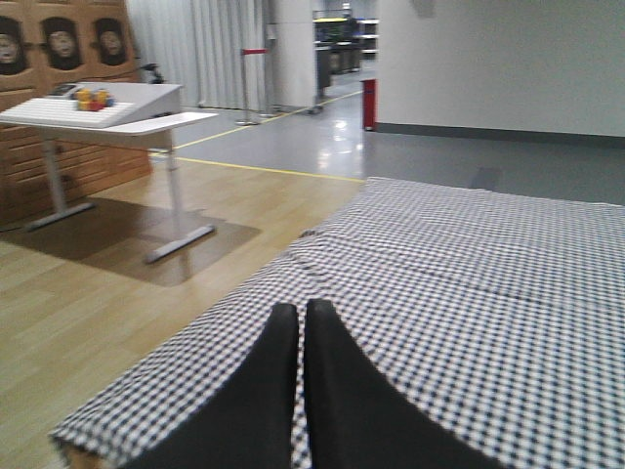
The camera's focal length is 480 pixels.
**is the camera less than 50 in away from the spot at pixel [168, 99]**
No.

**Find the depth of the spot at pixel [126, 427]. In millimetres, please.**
746

